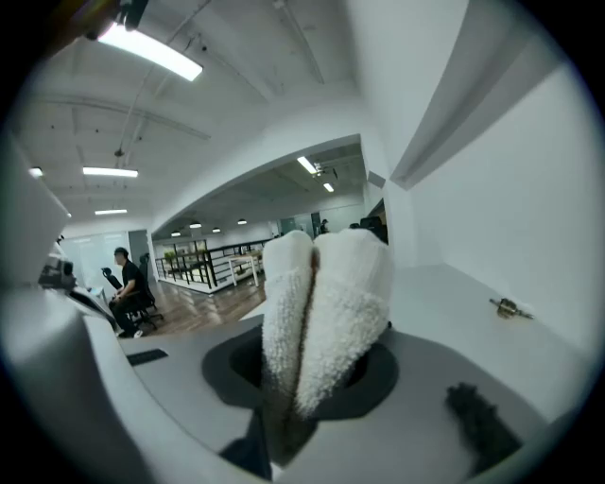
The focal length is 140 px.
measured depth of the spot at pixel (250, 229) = 220 inches
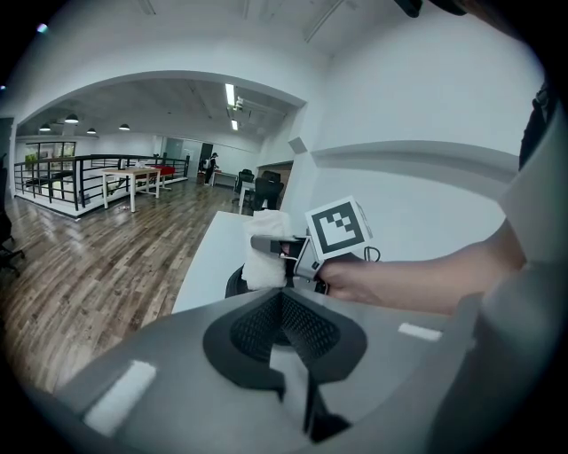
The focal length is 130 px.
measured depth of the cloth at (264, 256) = 9 inches
